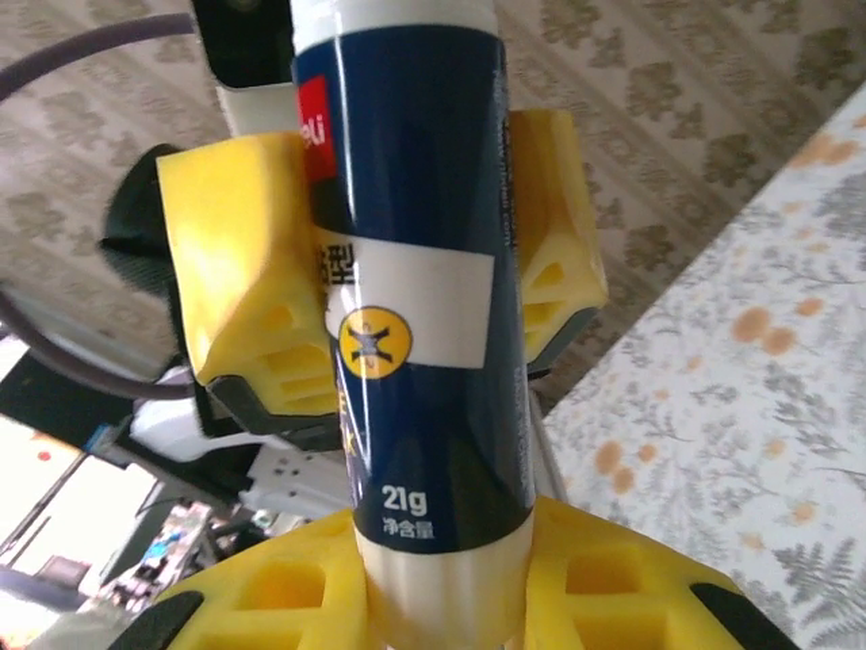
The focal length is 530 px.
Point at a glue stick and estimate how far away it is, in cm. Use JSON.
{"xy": [401, 77], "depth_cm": 5.2}
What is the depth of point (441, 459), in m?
0.061
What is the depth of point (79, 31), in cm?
58.0
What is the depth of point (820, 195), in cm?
52.6
